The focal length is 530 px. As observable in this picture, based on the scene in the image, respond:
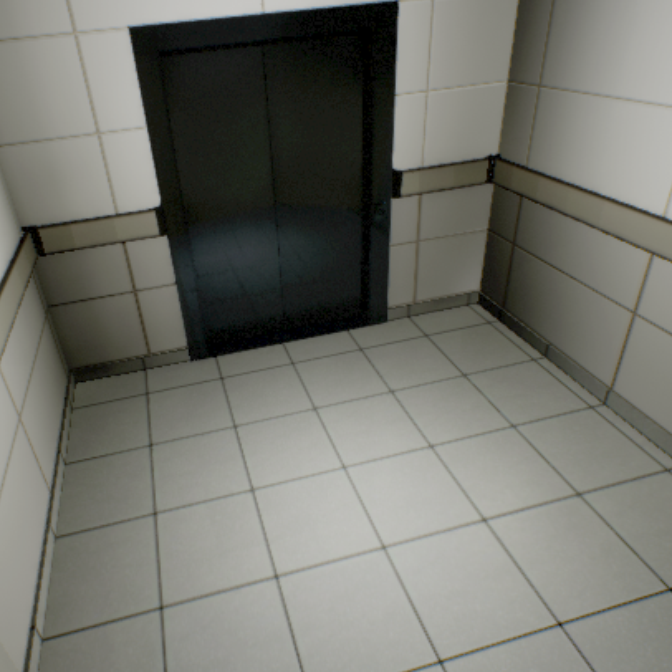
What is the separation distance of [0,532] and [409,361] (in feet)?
8.45

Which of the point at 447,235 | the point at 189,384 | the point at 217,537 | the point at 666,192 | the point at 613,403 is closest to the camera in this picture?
the point at 217,537

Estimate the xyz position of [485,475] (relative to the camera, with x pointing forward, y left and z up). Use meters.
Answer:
(2.85, -0.73, -0.70)

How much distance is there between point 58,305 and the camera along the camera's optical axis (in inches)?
125

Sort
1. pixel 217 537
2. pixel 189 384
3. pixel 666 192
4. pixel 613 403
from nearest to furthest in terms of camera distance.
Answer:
pixel 217 537 → pixel 666 192 → pixel 613 403 → pixel 189 384

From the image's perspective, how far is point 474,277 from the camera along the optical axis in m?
4.22

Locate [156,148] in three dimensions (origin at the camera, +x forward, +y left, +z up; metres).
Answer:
(2.88, 1.04, 1.08)

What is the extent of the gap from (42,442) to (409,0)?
3.15 m

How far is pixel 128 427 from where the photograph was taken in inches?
123

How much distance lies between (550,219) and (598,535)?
71.1 inches

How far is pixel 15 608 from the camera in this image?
1.90m

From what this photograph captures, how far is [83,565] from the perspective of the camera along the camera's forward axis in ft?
7.70

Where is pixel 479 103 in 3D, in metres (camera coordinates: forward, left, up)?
(3.49, -0.89, 1.50)

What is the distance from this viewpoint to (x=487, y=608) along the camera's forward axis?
2.27m

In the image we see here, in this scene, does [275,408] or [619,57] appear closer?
[619,57]

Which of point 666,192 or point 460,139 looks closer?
point 666,192

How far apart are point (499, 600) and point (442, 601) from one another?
0.22 m

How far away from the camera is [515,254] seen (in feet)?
12.4

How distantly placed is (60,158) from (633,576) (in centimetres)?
340

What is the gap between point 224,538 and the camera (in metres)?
2.49

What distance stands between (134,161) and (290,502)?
6.82ft

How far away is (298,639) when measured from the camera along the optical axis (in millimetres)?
2126

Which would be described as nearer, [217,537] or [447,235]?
[217,537]
